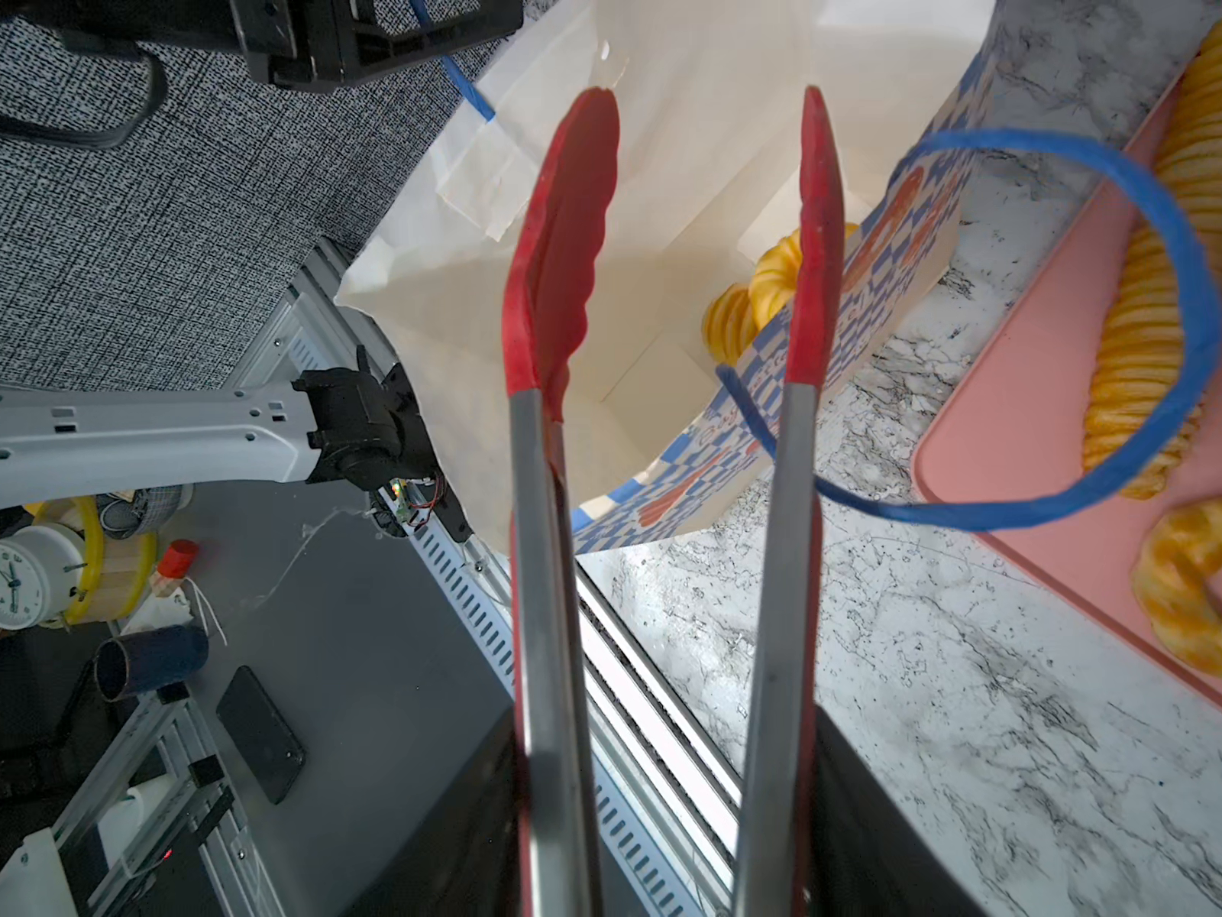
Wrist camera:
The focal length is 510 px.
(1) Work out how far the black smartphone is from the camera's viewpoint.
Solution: 587 millimetres
